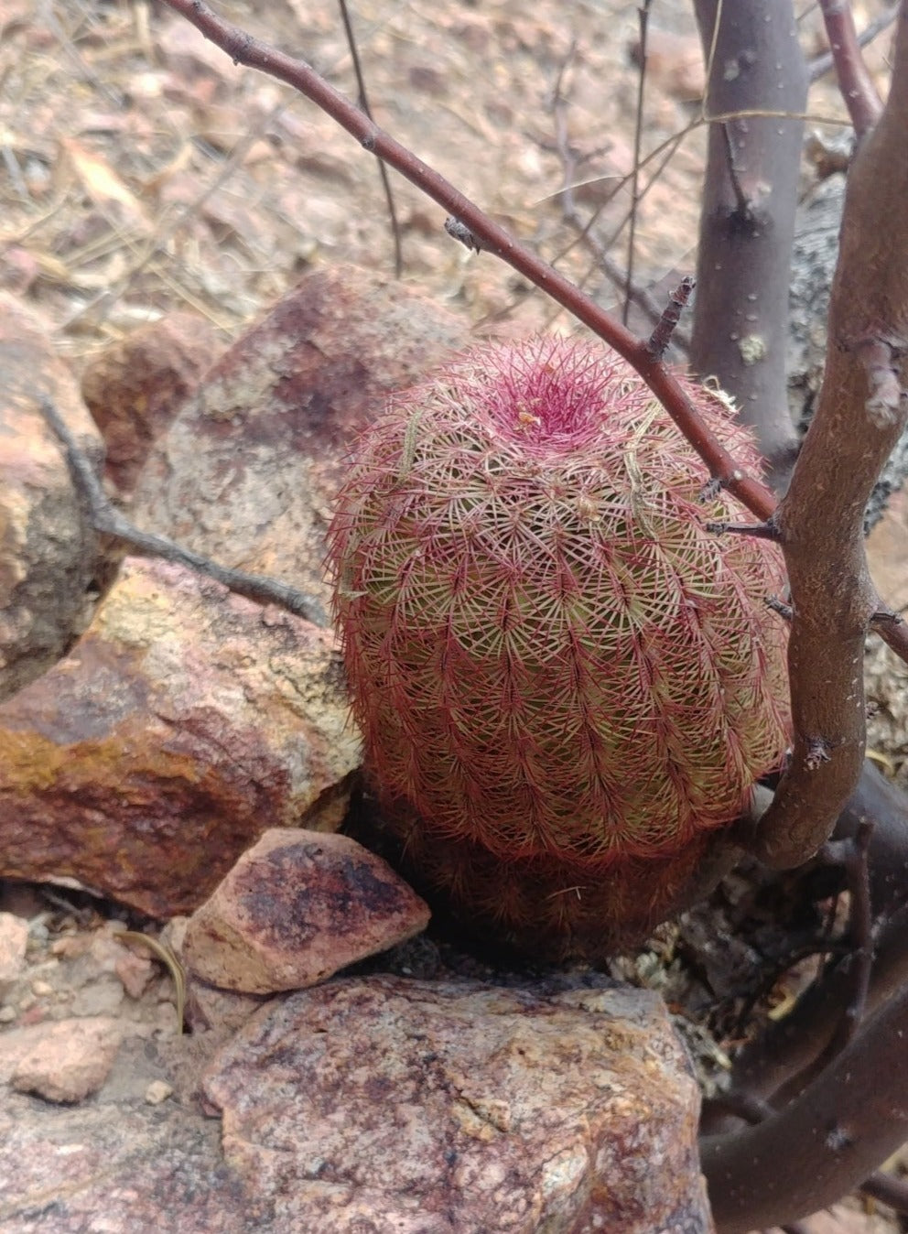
1. how wide is the green cactus tissue, more than 20 centimetres?
nope
2. How far into the scene is the small rock near (300, 914), counting from the camera? Measure in centimeters. Roughly is fine.
roughly 45 centimetres
3. For this image, determine the depth of the green cactus tissue. Measure in centimeters. Roughly is fine.
roughly 40 centimetres
4. Camera-to-twig fragment near (162, 545) range? Measure in centimeters. Roughly is fine.
roughly 55 centimetres
5. From end to end, how long is the twig fragment near (162, 545)? Measure in centimeters. Roughly is fine.
roughly 11 centimetres
6. distance from camera to the rock near (289, 422)? Measure in centimeters. Roughly is fine.
roughly 58 centimetres
